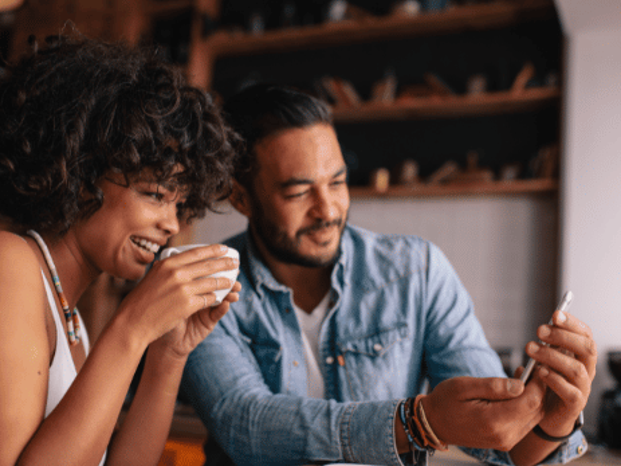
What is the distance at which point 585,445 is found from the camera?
130 cm

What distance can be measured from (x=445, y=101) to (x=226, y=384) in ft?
8.88

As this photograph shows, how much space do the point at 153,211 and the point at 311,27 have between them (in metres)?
3.03

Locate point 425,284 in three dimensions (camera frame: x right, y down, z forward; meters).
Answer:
(0.27, 0.12, 1.59)

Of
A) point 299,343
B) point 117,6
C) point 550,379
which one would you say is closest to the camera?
point 550,379

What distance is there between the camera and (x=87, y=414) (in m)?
0.91

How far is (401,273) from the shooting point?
1.61m

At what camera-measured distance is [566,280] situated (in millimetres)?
3212

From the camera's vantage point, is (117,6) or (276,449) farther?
(117,6)

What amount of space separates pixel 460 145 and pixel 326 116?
7.32 ft

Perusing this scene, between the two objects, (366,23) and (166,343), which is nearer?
(166,343)

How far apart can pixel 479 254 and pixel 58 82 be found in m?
2.76

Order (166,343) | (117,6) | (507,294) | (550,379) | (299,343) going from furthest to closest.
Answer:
(117,6) → (507,294) → (299,343) → (166,343) → (550,379)

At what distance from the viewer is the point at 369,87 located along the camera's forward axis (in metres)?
4.02

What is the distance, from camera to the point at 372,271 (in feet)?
5.37

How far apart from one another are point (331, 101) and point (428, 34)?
27.1 inches

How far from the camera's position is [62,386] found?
3.63 feet

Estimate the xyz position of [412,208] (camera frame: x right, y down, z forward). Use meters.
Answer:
(0.57, -0.14, 3.76)

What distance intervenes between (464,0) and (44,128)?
311 cm

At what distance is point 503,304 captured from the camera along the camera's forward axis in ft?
11.6

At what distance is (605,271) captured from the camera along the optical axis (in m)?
3.17

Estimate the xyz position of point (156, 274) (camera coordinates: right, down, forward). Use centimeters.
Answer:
(-24, 7, 103)
